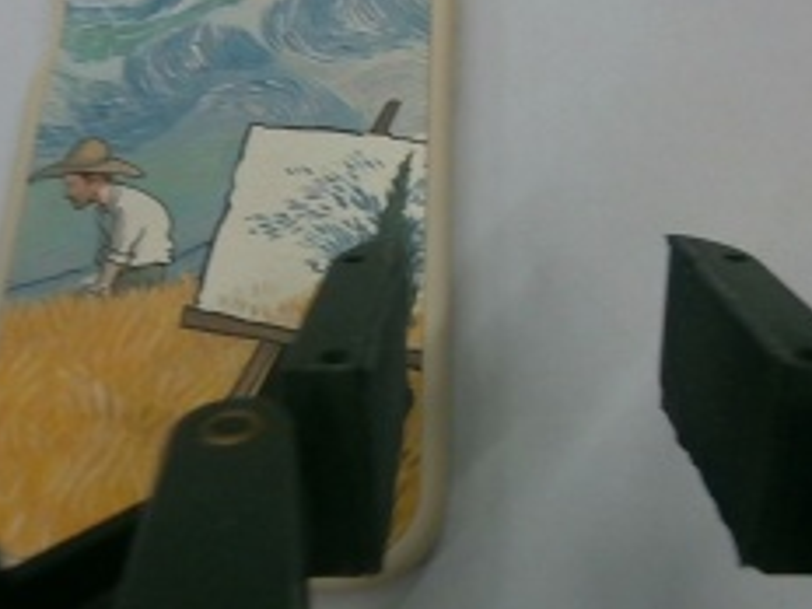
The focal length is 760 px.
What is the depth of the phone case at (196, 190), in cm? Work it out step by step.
Real span: about 7.9 cm
Endpoints: (17, 186), (447, 198)
Span in pixels = sqrt((447 - 17)^2 + (198 - 186)^2) = 430 px
Distance from the camera = focal length * real span / span in pixels = 760 * 7.9 / 430 = 14.0 cm
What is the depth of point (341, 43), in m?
0.150
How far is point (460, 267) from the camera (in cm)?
15.1
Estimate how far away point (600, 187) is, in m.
0.157
